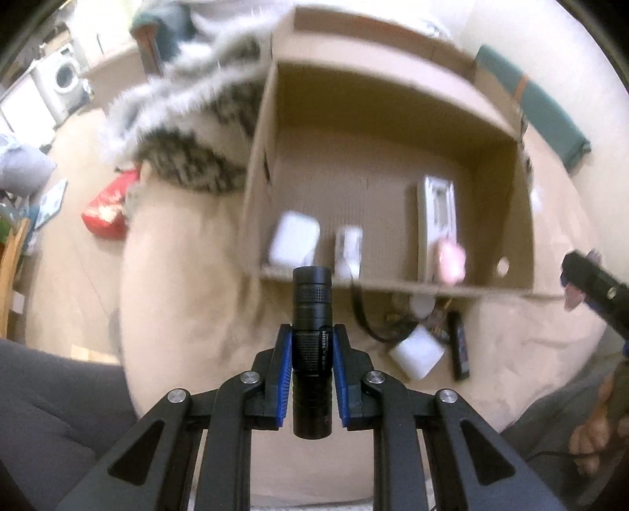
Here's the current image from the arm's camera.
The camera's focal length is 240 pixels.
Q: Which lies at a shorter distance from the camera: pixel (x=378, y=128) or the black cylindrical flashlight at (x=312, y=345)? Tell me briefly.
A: Pretty sure it's the black cylindrical flashlight at (x=312, y=345).
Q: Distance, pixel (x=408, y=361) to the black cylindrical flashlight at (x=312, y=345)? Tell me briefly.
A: It's about 140 millimeters.
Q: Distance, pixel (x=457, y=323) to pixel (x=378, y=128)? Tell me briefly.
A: I'd say 243 millimeters.
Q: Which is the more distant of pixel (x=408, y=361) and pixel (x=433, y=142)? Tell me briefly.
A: Pixel (x=433, y=142) is further away.
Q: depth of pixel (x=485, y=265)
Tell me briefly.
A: It's about 254 millimeters away.
